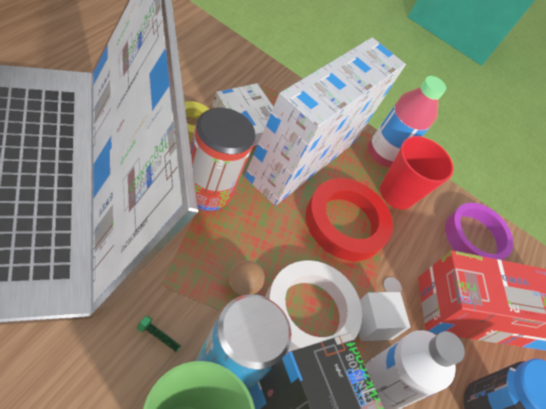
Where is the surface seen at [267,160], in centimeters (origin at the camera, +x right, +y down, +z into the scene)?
(-0.7, -5.4, 62.6)

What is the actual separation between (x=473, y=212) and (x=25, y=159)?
609 millimetres

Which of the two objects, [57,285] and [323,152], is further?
[323,152]

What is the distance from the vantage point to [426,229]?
0.72 meters

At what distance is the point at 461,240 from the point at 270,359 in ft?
1.28

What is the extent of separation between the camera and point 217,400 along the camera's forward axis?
466mm

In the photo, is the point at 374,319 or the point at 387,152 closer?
the point at 374,319

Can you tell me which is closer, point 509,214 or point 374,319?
point 374,319

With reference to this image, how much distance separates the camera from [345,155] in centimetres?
75.5

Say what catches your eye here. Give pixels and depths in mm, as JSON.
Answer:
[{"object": "can", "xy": [219, 155], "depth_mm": 538}, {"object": "box", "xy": [321, 118], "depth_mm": 547}]

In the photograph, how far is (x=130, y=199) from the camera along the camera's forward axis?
18.68 inches

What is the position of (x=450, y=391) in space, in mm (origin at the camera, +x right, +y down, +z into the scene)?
(207, 219, 592)

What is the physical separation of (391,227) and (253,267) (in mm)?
213

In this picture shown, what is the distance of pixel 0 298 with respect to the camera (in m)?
0.49

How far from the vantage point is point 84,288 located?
52.1 cm

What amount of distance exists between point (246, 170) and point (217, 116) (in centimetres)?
12.5

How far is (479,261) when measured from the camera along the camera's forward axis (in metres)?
0.61

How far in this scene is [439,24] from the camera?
7.282 feet
